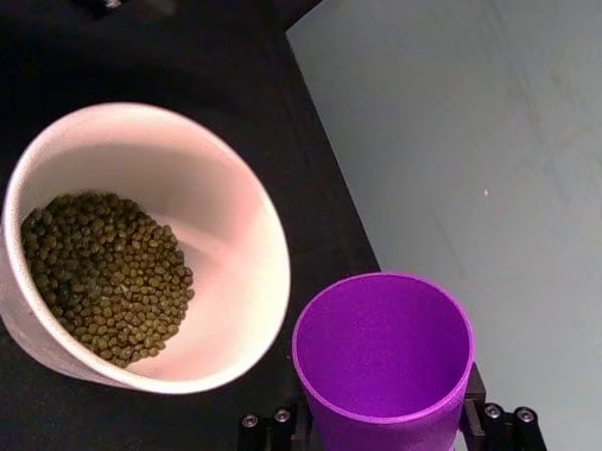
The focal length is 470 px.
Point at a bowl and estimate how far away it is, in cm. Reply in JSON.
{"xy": [141, 152], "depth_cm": 23.9}
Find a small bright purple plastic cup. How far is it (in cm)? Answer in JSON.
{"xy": [381, 340], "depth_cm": 16.6}
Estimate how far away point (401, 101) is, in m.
0.756
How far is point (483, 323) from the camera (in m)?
0.721
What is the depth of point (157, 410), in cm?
24.5
